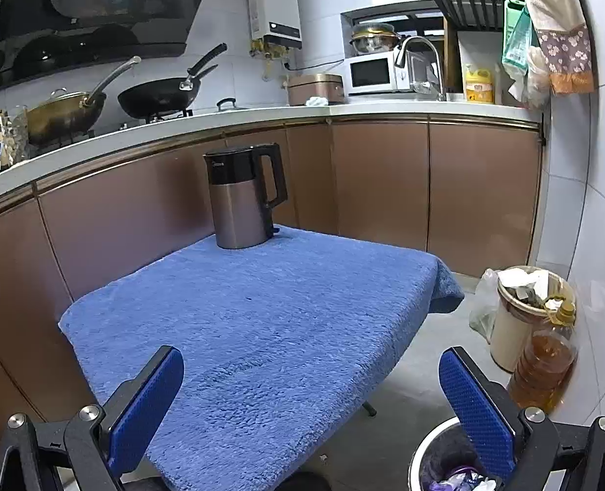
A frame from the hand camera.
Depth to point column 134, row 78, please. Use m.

roughly 1.024 metres

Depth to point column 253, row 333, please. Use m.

roughly 0.414 metres

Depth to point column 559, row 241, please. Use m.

roughly 0.724 metres

